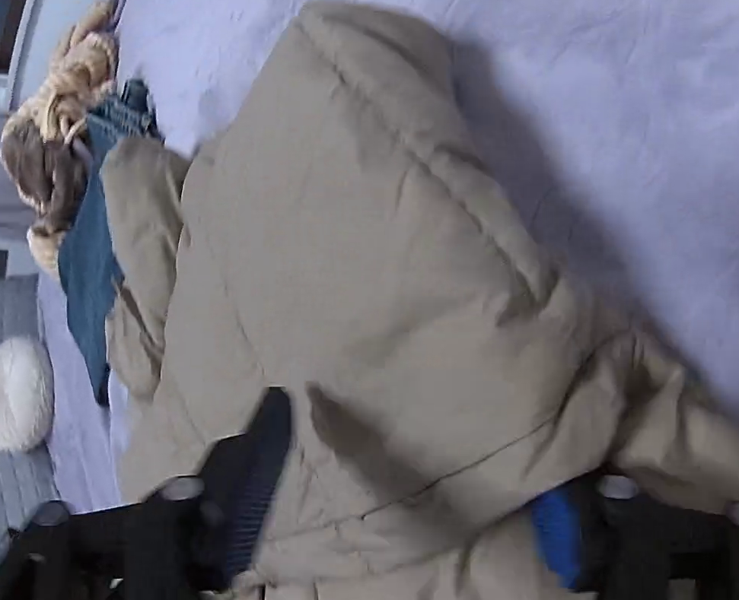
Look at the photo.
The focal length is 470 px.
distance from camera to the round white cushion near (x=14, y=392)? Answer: 112.6 centimetres
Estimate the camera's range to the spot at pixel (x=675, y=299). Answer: 9.4 centimetres
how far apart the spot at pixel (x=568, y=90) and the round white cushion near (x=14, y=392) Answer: 158.8 centimetres
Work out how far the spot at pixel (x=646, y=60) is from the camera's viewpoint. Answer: 9.7 centimetres
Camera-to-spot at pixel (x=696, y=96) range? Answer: 8.8 centimetres
